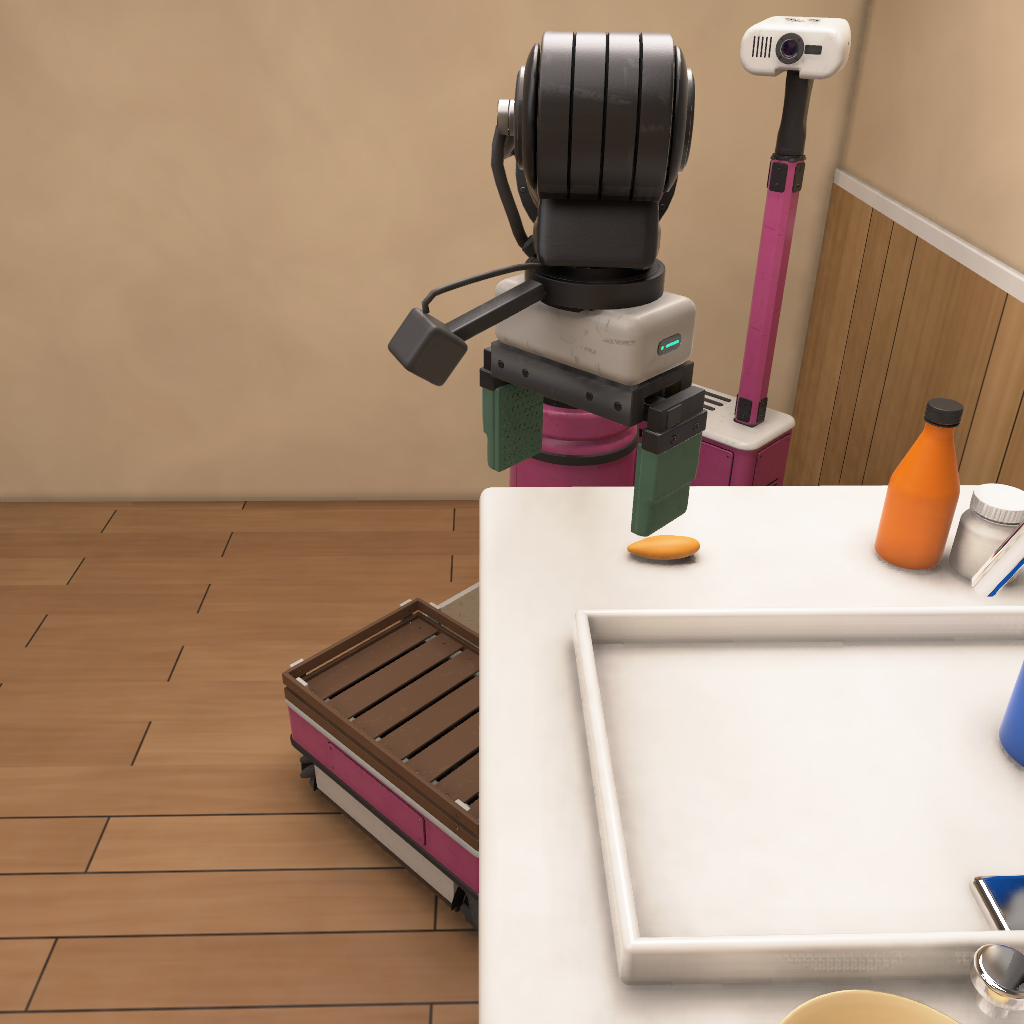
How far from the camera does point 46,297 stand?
254.0cm

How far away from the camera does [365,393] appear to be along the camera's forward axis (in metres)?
2.71

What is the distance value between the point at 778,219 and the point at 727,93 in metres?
0.99

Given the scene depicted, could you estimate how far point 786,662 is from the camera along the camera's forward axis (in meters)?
0.88

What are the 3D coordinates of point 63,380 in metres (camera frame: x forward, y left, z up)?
(2.659, 1.254, 0.368)

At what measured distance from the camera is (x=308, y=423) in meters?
2.75

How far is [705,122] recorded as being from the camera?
7.765 ft

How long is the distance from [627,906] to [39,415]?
258.7 cm

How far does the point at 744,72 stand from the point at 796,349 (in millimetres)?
749

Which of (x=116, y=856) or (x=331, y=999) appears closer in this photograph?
(x=331, y=999)

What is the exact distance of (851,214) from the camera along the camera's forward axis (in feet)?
7.63

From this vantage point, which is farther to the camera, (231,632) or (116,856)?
(231,632)

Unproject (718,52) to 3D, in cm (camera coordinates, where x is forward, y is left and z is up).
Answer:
(228.8, -49.7, 110.5)

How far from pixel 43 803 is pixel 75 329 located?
52.23 inches

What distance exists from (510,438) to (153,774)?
5.377 feet

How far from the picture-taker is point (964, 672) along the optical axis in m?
0.87

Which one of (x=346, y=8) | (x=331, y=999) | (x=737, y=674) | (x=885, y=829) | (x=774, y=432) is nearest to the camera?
(x=885, y=829)

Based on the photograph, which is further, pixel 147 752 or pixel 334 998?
pixel 147 752

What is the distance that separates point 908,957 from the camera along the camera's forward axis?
0.60m

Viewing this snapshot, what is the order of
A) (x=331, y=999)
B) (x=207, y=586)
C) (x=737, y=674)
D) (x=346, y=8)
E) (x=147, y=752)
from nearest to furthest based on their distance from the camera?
(x=737, y=674)
(x=331, y=999)
(x=147, y=752)
(x=346, y=8)
(x=207, y=586)

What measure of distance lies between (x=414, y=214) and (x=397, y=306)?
251mm

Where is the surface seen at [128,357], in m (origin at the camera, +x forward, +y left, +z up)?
(2.631, 1.061, 0.427)

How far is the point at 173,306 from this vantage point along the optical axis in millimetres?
2562
